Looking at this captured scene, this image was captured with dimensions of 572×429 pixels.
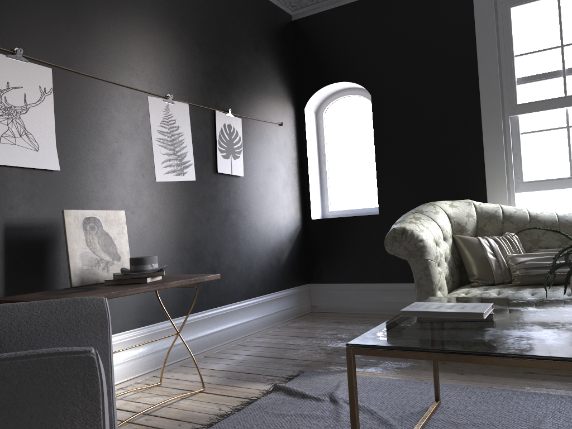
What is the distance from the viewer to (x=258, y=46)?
5219mm

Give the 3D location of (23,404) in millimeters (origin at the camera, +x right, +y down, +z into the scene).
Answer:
(-357, 245, 675)

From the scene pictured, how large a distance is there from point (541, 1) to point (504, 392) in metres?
3.64

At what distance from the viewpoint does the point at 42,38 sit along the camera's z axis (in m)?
3.06

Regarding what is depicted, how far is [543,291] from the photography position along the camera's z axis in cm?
329

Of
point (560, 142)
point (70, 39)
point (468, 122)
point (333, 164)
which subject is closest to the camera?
point (70, 39)

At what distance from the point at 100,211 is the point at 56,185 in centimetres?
35

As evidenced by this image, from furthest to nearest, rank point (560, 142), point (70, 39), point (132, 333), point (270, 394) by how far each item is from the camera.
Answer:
point (560, 142) → point (132, 333) → point (70, 39) → point (270, 394)

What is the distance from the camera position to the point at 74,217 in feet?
9.33

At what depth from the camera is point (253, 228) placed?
4.93m

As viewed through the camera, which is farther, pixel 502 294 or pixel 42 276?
pixel 502 294

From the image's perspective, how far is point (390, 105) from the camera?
5.32 m

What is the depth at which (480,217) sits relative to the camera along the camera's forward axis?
4.17 m

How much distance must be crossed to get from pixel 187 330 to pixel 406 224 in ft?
6.30

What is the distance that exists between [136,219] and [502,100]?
3.50 meters

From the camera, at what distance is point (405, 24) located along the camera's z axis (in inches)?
205

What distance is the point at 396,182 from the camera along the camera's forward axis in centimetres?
530

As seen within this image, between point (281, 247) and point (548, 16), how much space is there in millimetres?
3346

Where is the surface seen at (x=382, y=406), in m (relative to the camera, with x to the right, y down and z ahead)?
(0.50, 0.95, 2.60)

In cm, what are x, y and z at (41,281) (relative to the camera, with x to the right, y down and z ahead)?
(-146, 34, 295)

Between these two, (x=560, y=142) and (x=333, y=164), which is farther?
(x=333, y=164)

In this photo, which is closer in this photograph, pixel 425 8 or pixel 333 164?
pixel 425 8

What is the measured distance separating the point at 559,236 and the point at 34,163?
150 inches
